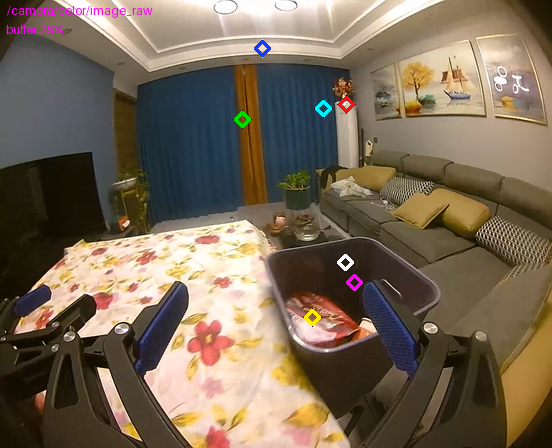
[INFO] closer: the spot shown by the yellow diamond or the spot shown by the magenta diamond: spot shown by the yellow diamond
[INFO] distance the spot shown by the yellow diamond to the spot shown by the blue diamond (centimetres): 332.5
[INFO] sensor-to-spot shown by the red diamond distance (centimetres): 280.3
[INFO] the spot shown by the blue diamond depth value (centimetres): 226.7
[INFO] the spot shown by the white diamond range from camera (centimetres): 41.7
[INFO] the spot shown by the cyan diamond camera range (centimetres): 307.5
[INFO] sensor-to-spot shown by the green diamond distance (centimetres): 295.6
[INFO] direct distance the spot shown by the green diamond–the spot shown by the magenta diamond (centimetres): 314.0
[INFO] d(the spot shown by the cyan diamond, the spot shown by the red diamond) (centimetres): 42.7
